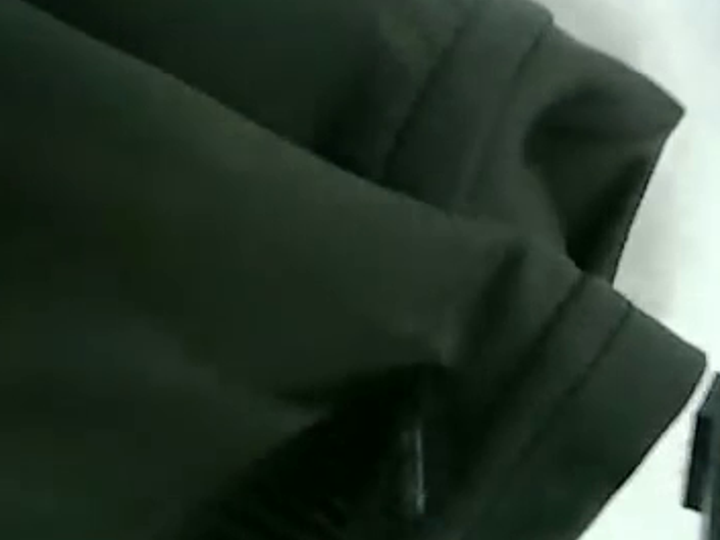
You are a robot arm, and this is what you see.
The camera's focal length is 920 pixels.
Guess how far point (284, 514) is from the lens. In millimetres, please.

100 millimetres.

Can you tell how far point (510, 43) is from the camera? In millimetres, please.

113 millimetres.

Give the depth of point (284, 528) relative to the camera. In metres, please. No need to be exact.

0.10 metres.

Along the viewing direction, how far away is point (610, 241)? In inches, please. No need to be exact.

5 inches.

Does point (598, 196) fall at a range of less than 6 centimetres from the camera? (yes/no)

No.

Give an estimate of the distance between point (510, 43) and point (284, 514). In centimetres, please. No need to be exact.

6 centimetres.

